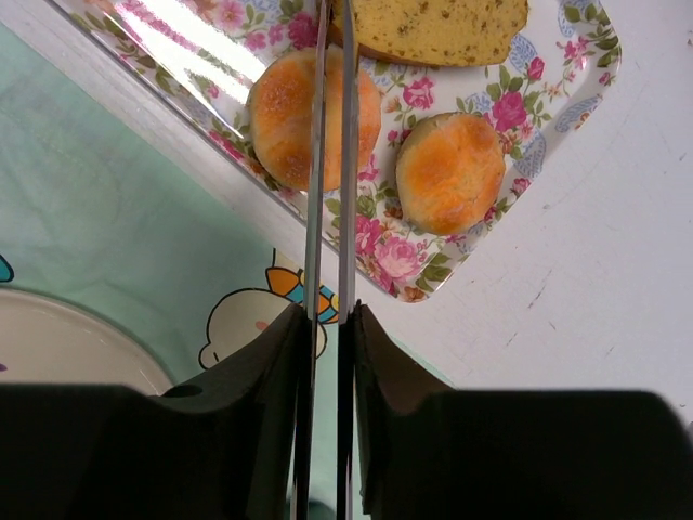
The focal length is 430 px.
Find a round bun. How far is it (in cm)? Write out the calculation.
Pixel: (450, 165)
Opposite edges: (450, 114), (450, 233)
Size in the image = 233 − 114 = 119 px
Real size ≈ 6.4 cm
Distance from the camera = focal length × real size / size in the image = 430 × 6.4 / 119 = 23.1 cm
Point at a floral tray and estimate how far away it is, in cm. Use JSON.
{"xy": [200, 51], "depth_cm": 20.4}
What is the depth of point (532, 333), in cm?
32.6
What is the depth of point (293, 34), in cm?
21.4
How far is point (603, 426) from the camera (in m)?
0.032
